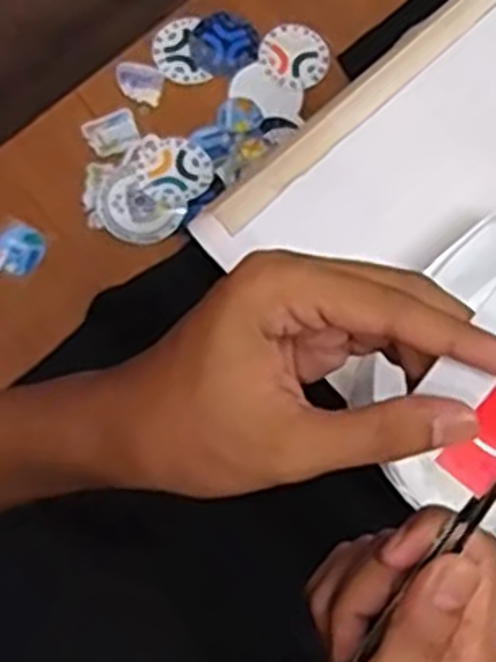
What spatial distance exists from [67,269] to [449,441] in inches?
19.27

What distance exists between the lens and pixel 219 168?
0.757 m

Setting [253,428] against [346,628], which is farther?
[346,628]

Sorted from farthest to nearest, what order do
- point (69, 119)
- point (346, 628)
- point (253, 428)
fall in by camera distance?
1. point (69, 119)
2. point (346, 628)
3. point (253, 428)

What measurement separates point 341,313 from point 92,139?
50.9cm

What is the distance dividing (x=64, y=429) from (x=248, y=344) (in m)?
0.075

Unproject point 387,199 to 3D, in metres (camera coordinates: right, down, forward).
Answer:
(0.087, -0.083, 0.583)

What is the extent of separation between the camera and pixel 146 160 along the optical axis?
764mm

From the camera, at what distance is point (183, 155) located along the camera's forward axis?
762 millimetres

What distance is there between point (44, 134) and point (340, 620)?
53.7cm

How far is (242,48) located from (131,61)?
91 millimetres

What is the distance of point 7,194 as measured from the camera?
0.782 metres

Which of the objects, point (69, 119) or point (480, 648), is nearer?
point (480, 648)

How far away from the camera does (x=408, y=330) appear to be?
0.308 metres

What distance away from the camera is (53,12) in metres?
1.756

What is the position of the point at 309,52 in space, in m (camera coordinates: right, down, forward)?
(0.051, -0.232, 0.776)

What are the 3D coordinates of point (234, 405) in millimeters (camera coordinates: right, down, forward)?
(-4, 24, 321)

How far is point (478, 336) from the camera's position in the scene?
1.008 ft

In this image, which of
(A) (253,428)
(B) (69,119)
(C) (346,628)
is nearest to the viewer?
(A) (253,428)

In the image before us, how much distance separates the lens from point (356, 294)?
1.022 feet

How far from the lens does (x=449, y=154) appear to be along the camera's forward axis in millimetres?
587

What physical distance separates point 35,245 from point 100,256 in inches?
2.05
